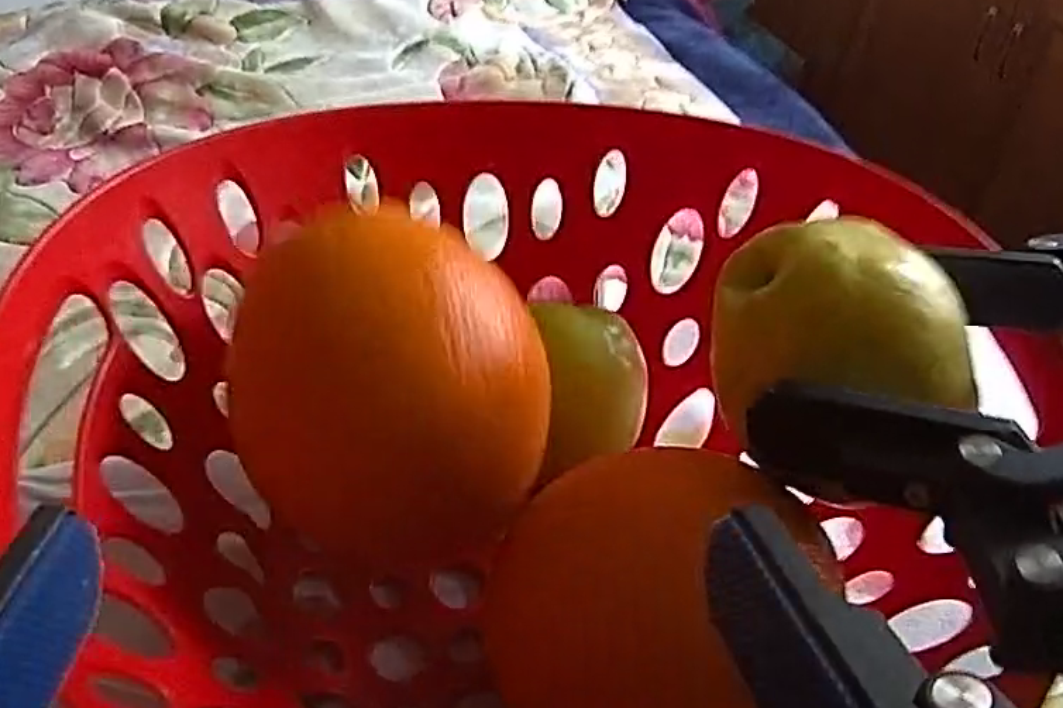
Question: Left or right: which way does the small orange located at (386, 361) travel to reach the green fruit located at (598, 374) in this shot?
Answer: Right.

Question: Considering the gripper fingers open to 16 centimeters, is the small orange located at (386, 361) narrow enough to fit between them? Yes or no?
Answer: Yes.

